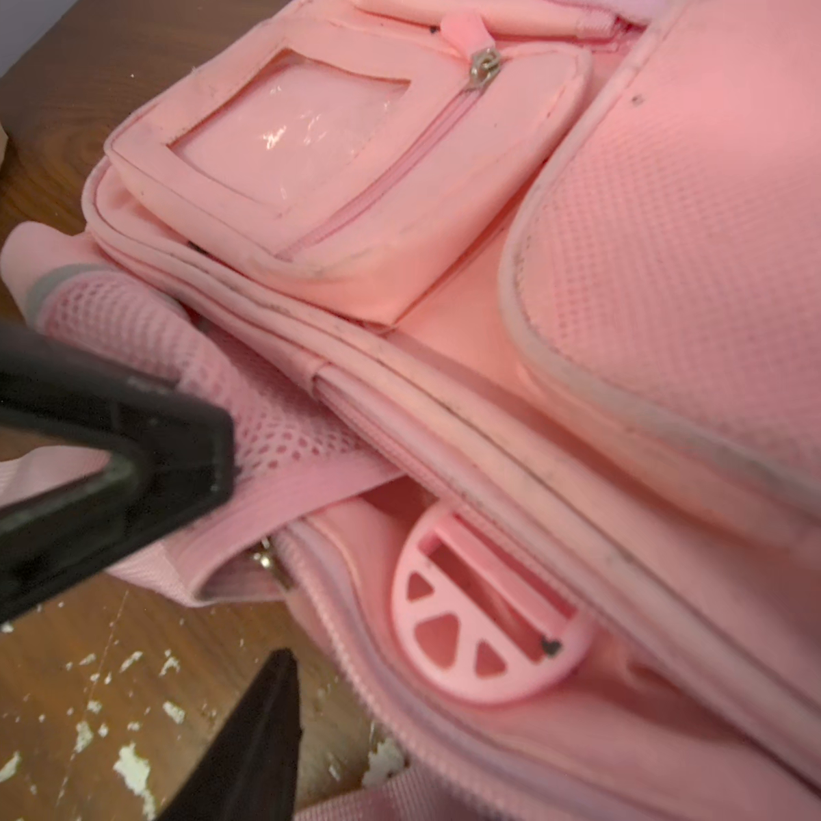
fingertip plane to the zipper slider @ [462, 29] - 15.0 centimetres
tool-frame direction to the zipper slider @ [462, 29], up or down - up
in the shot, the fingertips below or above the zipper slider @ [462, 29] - below
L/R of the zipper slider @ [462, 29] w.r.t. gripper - right
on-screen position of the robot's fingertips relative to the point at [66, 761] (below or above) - above
